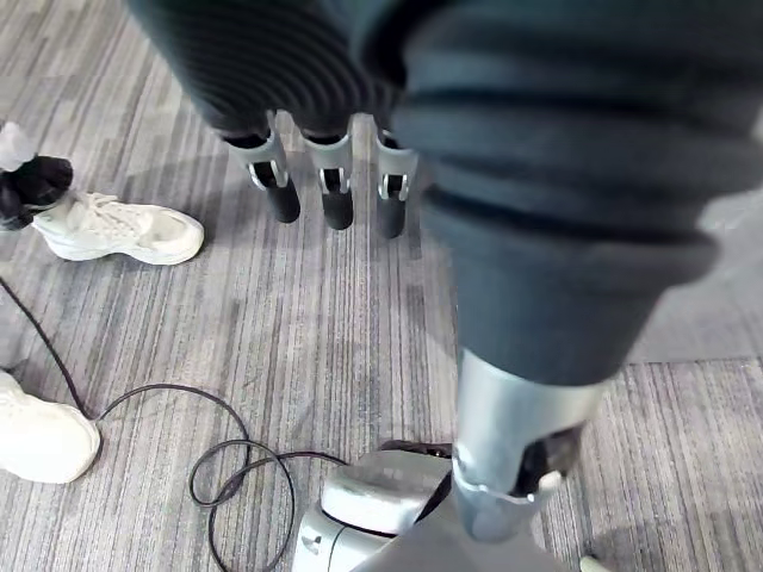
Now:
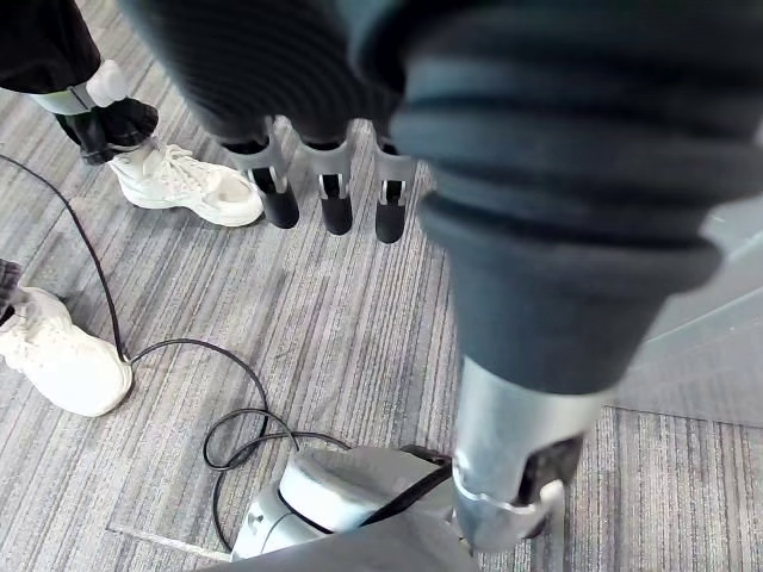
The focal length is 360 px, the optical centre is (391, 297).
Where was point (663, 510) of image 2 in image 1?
[616, 449]
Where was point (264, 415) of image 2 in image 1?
[244, 444]
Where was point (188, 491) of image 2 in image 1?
[182, 533]
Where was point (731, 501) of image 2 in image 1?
[671, 429]
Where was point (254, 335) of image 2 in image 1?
[218, 368]
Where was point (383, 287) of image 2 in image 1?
[337, 298]
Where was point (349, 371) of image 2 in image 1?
[319, 384]
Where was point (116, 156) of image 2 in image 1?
[36, 216]
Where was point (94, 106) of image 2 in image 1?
[4, 172]
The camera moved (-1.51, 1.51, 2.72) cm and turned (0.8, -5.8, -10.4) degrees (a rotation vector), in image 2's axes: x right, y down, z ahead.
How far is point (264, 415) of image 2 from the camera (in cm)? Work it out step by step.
Same point in image 1: (244, 444)
Lens distortion: small
Corrected for the turn = (244, 444) rotated by (-0.8, 5.8, 10.4) degrees = (261, 419)
Shift in y = 419 - 415 = 4 px, too small to triangulate
Depth ≈ 50.8 cm
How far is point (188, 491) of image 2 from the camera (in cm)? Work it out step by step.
Same point in image 1: (182, 533)
Lens distortion: small
Corrected for the turn = (182, 533) rotated by (-0.8, 5.8, 10.4) degrees = (190, 490)
Shift in x = 190 - 188 = 2 px, too small to triangulate
Depth ≈ 47.6 cm
